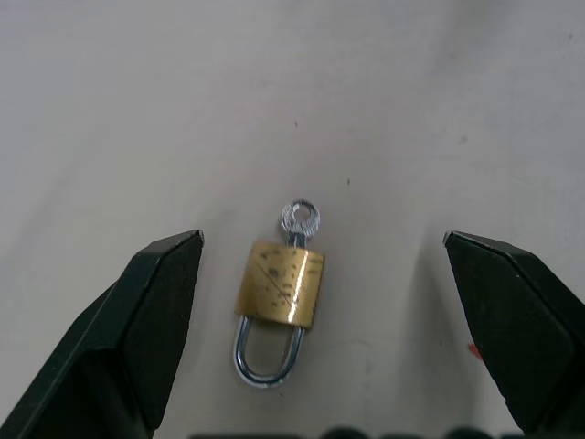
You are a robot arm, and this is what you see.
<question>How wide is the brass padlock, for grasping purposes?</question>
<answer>The estimated width of the brass padlock is 0.8 inches.</answer>
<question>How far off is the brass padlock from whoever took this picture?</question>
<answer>Measured from the camera, the brass padlock is 3.8 inches away.</answer>
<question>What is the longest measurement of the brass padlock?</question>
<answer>The estimate for the length of the brass padlock is 2.1 inches.</answer>
